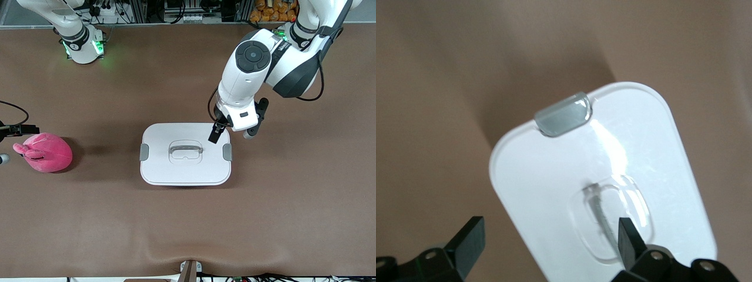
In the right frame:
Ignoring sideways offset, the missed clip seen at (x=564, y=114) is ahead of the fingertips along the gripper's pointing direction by 10 cm.
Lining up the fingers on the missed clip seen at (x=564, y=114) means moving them 1 cm to the right and 9 cm up.
